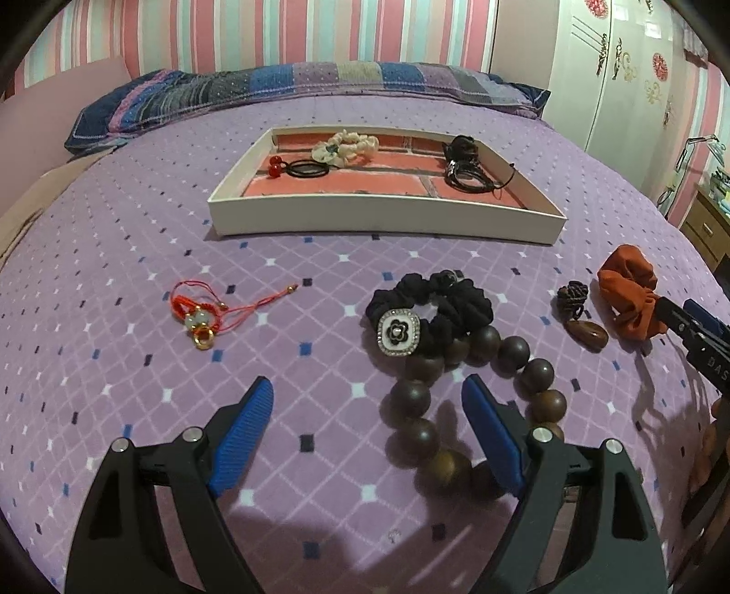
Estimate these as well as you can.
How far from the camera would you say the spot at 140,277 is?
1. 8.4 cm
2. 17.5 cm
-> 2. 17.5 cm
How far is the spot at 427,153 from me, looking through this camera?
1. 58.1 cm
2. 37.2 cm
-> 2. 37.2 cm
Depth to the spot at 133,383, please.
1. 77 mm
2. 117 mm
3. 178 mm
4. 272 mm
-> 2. 117 mm
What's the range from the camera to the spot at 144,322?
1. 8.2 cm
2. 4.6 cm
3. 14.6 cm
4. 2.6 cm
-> 3. 14.6 cm
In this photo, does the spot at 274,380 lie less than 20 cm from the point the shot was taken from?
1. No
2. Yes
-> 2. Yes
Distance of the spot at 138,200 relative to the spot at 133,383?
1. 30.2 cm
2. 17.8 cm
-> 1. 30.2 cm
